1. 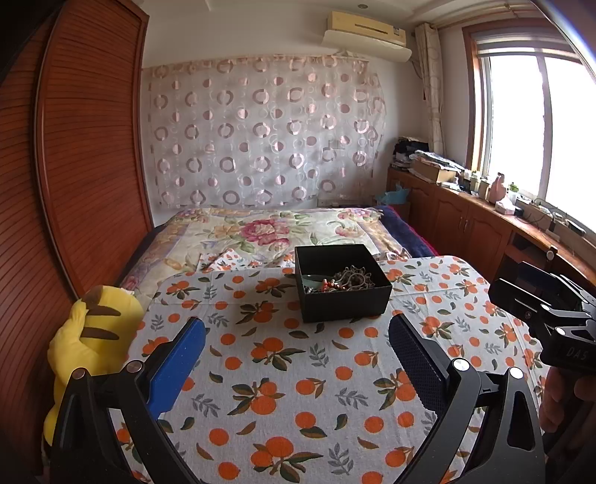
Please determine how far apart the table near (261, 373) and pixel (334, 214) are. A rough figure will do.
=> Somewhere around 1.3m.
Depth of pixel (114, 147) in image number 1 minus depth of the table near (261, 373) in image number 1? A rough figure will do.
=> 0.5m farther.
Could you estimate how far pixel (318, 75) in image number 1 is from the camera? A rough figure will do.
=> Close to 1.6m.
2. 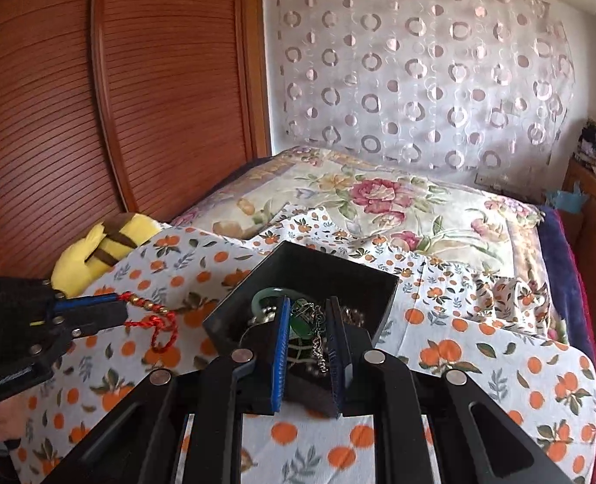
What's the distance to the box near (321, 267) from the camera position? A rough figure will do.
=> The camera is 0.3m from the box near (321, 267).
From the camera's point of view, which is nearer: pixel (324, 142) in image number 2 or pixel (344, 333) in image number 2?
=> Pixel (344, 333) in image number 2 is nearer.
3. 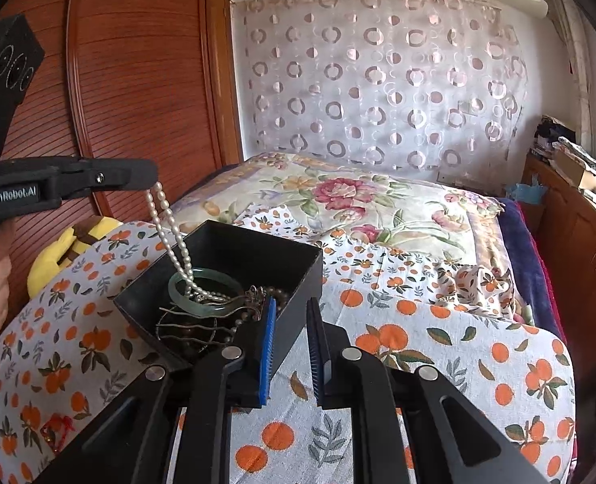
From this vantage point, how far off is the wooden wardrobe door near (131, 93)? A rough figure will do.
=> Looks like 0.7m.
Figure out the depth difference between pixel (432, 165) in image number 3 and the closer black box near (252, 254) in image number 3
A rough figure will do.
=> Around 1.4m, I think.
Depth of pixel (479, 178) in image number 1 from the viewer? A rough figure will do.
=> I'd estimate 1.3m.
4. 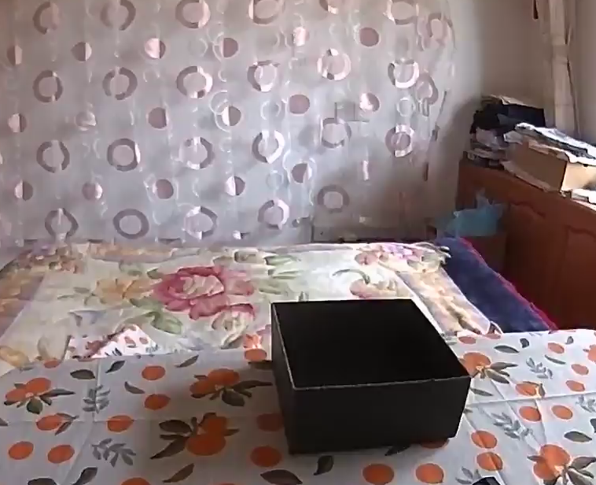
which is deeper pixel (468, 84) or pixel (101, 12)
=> Probably pixel (468, 84).
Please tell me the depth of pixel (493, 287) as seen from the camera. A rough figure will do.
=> Somewhere near 1.3m.
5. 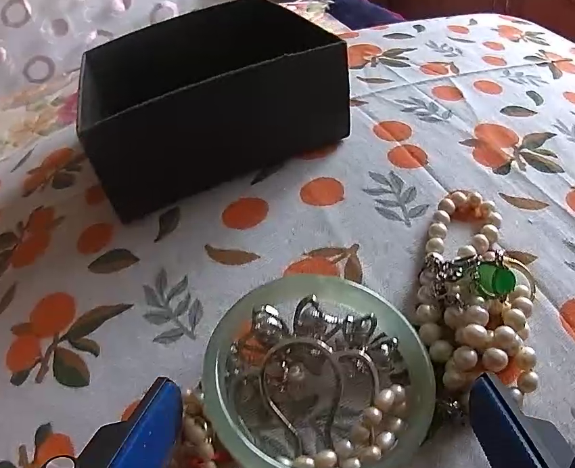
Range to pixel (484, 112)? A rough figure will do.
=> Close to 0.2m.
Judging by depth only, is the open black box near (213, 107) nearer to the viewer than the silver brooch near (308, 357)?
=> Nope
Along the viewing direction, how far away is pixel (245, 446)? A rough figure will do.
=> About 0.1m from the camera.
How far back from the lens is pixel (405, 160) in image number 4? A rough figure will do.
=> I'd estimate 2.3m.
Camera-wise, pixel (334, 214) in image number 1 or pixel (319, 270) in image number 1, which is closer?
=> pixel (319, 270) in image number 1
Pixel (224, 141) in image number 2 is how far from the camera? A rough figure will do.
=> Roughly 1.1m from the viewpoint.
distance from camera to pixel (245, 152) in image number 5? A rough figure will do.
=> It's about 0.2m away.
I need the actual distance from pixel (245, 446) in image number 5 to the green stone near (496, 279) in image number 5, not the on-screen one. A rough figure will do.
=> That's roughly 0.1m.
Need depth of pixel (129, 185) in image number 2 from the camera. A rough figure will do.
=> 0.8m, roughly.
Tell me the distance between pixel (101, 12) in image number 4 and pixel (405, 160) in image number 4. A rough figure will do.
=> About 1.5m apart.
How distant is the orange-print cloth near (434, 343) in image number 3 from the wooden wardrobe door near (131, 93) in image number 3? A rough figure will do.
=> About 1.1m apart.
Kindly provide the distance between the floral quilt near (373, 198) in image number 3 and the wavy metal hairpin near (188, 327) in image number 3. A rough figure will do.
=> I get 0.9m.
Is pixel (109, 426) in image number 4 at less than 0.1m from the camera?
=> Nope
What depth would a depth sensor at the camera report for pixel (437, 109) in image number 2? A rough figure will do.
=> Somewhere near 1.5m.
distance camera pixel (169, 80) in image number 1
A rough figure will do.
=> It's 1.4m away.
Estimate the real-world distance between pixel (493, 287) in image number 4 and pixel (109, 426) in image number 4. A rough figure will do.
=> I'd say 1.2m.
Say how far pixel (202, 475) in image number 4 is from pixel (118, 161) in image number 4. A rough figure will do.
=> That's roughly 2.0m.
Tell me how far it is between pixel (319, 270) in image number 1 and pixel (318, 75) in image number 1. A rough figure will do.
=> It comes to 2.1m.
